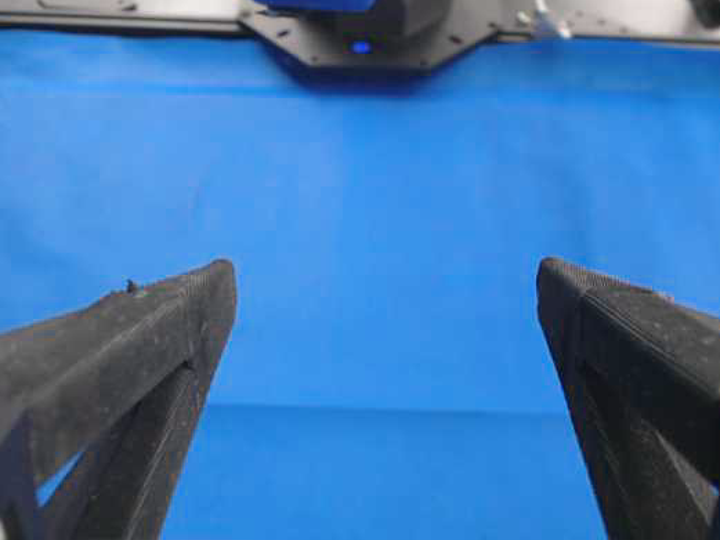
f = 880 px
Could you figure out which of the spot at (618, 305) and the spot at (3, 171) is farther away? The spot at (3, 171).
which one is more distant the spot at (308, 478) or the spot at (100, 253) The spot at (100, 253).
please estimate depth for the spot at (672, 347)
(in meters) 0.109 meters.
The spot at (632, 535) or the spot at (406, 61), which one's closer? The spot at (632, 535).
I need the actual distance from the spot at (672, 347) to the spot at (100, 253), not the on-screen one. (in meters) 0.466 meters.
